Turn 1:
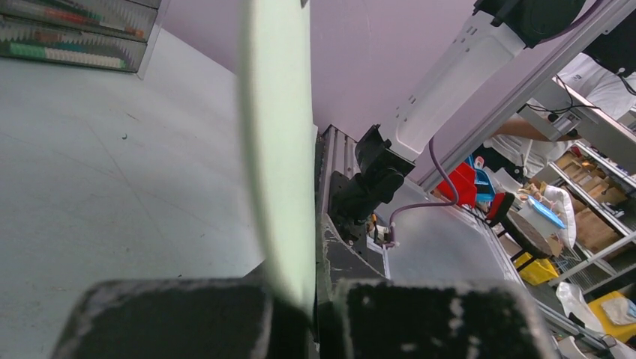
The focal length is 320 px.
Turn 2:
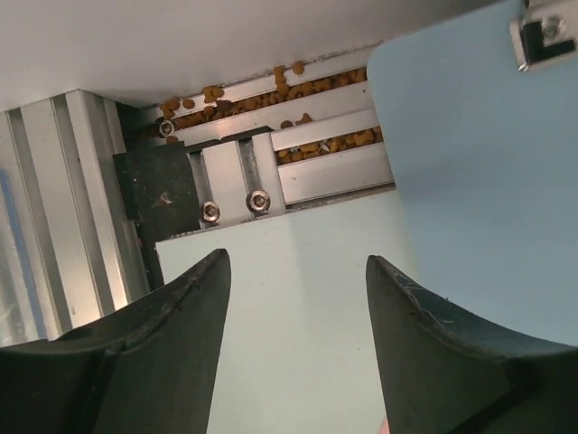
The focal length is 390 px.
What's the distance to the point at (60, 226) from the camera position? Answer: Approximately 218 mm.
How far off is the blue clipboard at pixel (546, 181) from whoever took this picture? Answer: Approximately 159 mm.
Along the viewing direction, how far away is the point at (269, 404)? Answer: Approximately 203 mm.
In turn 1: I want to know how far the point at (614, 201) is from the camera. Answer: Approximately 3065 mm.
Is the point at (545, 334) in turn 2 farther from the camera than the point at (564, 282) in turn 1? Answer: No.
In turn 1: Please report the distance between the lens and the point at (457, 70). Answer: Approximately 389 mm.
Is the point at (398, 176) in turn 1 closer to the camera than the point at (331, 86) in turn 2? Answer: No.
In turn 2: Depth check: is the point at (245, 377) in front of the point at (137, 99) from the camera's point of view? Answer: Yes.
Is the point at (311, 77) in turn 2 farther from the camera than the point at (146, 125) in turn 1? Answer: No.
